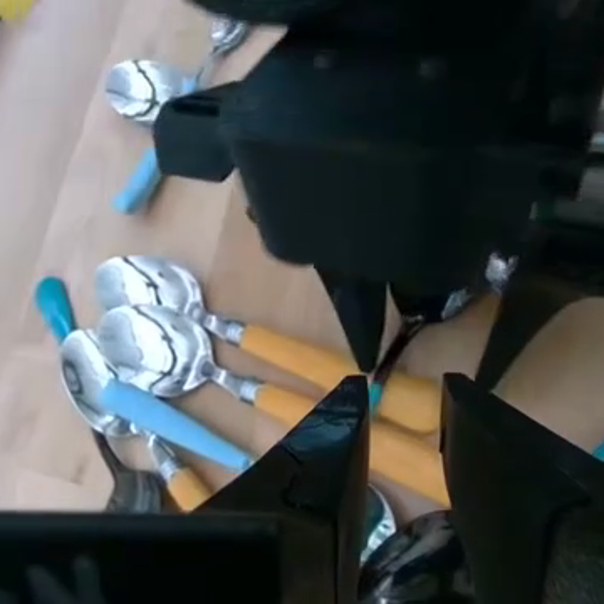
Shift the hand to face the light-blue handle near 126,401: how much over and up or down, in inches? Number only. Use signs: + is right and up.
[-4.5, -2.9]
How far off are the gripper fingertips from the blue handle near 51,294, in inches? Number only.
11.1
